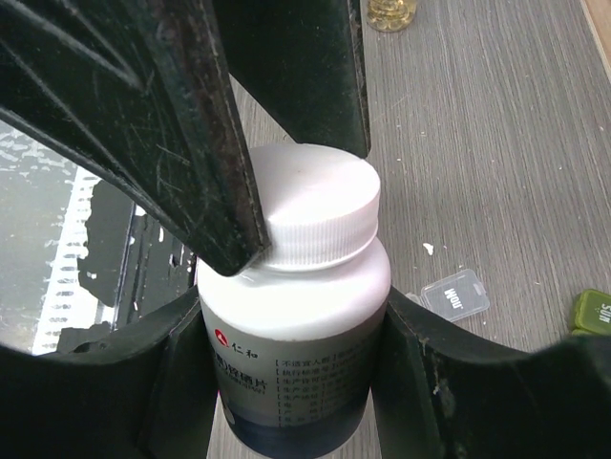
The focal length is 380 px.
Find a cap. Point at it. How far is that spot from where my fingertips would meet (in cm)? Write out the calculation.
Where the fingertips would meet: at (294, 278), depth ≈ 14.9 cm
Cap: at (319, 191), depth ≈ 8.3 cm
Forward = object depth - fingertip depth = 8.3 - 14.9 = -6.6 cm
Right of the fingertips ≈ 0.6 cm
Down from the fingertips ≈ -2.7 cm
Straight-line distance = √(forward² + right² + down²) = √((-6.6)² + 0.6² + (-2.7)²) = 7.2 cm
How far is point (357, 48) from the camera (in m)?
0.09
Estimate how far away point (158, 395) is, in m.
0.08
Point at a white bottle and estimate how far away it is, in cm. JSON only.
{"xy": [293, 324], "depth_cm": 8.4}
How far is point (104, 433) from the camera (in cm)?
6.1
